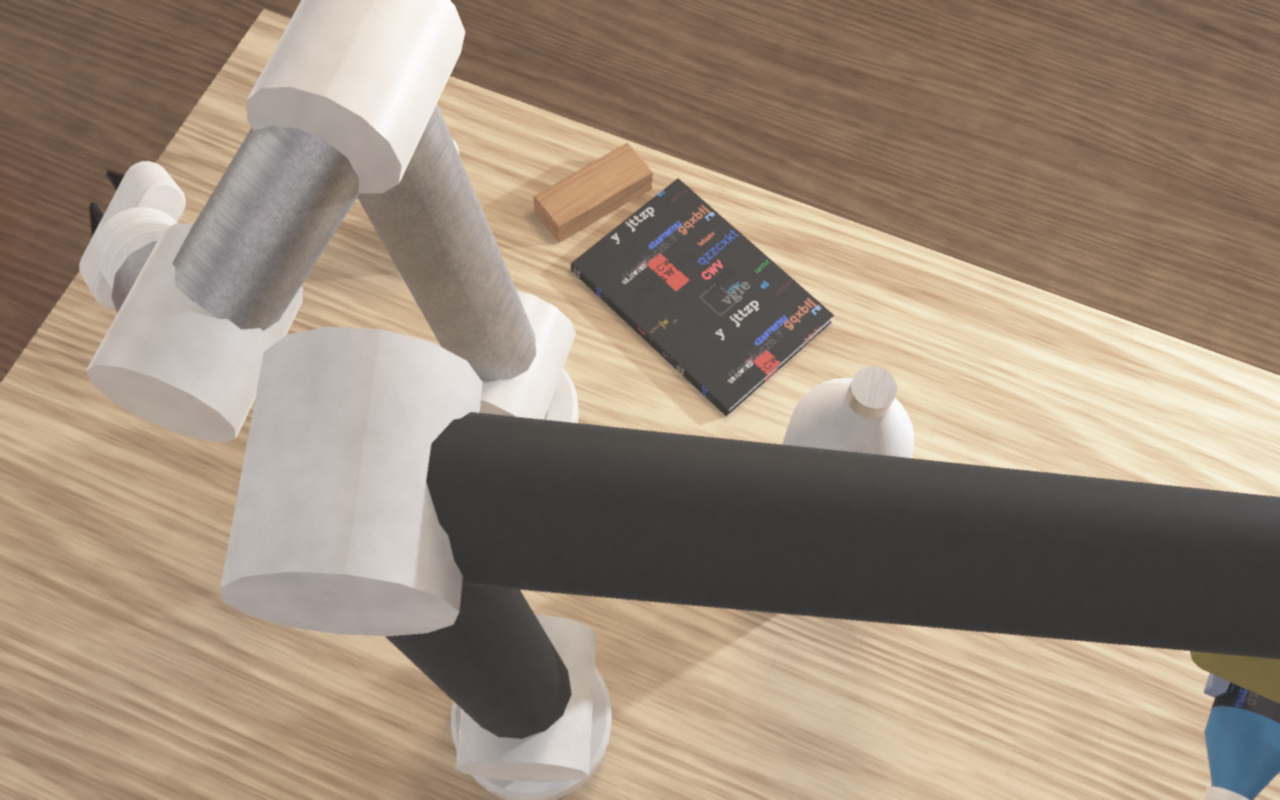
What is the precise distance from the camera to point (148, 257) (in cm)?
79.0

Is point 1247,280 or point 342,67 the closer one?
point 342,67

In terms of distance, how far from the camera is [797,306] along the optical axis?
117.7 centimetres

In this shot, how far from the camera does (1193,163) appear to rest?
2.169 meters

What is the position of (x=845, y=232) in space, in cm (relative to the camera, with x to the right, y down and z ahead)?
(20.0, -16.3, 123.0)

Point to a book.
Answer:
(702, 295)

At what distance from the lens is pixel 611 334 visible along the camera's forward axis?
117.5 cm

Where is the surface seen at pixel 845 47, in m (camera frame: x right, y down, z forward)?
(0.366, -0.627, 2.250)

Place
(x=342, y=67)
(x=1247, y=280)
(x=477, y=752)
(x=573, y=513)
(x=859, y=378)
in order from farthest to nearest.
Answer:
(x=1247, y=280)
(x=477, y=752)
(x=859, y=378)
(x=342, y=67)
(x=573, y=513)

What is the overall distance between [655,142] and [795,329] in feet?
3.472

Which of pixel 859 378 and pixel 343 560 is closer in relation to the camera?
pixel 343 560

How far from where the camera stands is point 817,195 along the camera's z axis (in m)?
2.116

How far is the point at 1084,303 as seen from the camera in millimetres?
2046

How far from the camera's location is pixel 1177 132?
2196 millimetres

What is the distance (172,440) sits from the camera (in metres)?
1.116

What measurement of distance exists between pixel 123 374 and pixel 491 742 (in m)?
0.356

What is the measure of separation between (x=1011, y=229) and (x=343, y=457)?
1.792 meters

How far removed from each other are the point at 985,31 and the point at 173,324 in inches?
74.43
